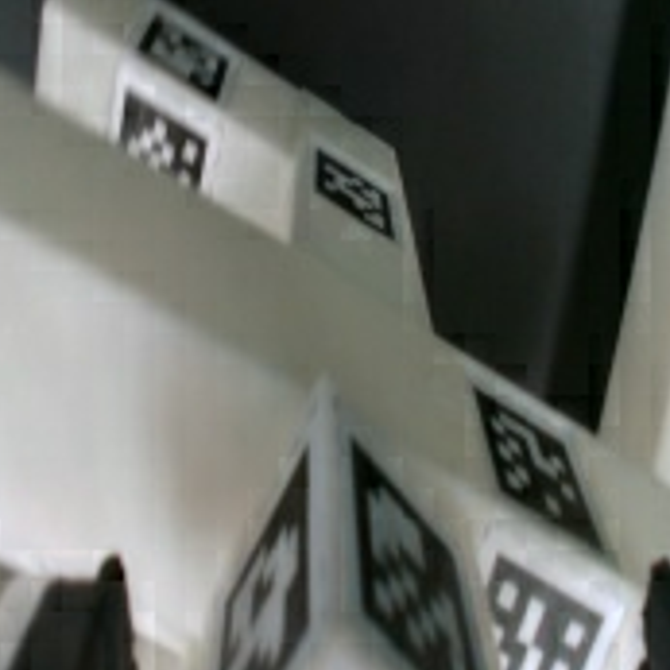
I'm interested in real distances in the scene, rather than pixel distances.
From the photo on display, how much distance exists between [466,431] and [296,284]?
3.1 cm

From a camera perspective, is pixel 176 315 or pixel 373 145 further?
pixel 373 145

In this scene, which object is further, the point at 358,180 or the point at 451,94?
the point at 451,94

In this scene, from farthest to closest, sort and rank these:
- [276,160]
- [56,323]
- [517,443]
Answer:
[276,160]
[517,443]
[56,323]

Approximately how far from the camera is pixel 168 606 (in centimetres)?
9.3

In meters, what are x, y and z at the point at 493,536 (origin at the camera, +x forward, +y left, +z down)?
(0.091, -0.024, 0.017)

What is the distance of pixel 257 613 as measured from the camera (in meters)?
0.072

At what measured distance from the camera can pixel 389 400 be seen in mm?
94

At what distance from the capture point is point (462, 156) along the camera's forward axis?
0.596 ft

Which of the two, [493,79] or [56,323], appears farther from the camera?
[493,79]

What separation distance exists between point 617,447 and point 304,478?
0.148 meters

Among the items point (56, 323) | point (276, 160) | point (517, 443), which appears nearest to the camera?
point (56, 323)

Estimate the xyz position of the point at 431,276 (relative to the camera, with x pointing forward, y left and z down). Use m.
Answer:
(0.191, -0.030, -0.010)

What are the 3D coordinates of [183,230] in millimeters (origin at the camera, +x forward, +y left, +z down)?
(95, 23, -9)

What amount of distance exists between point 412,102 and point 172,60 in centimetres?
6.9

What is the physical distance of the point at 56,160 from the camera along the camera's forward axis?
9.1 centimetres

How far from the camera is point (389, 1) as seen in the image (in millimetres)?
170

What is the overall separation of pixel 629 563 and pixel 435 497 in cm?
3.4

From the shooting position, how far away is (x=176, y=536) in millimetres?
90

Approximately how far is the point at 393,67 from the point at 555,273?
64mm

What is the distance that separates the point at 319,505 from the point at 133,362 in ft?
0.096

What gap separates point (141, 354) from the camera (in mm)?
83

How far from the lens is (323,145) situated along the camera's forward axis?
15.4cm
